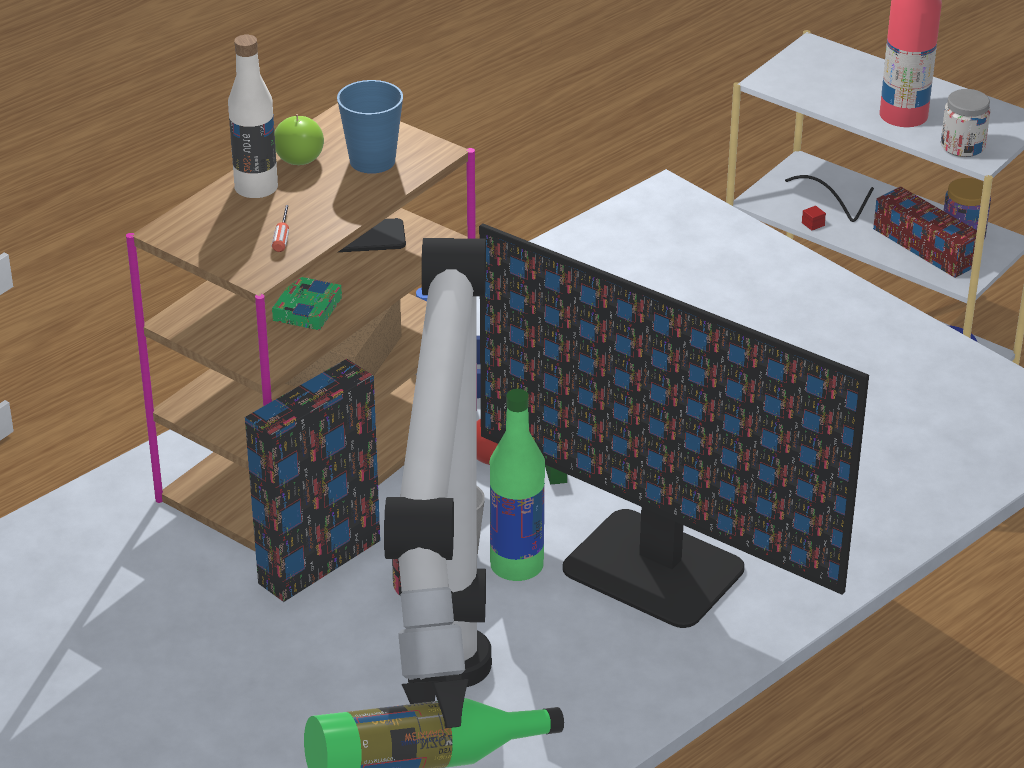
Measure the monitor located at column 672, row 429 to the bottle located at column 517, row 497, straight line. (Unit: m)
0.24
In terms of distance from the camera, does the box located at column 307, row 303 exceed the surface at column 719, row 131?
No
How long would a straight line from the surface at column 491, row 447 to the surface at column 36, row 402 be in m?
1.77
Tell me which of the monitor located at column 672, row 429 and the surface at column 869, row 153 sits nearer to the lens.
monitor located at column 672, row 429
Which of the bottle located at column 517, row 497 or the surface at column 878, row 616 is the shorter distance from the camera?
bottle located at column 517, row 497
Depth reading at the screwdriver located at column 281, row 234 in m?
3.35
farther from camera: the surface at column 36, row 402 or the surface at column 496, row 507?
surface at column 36, row 402
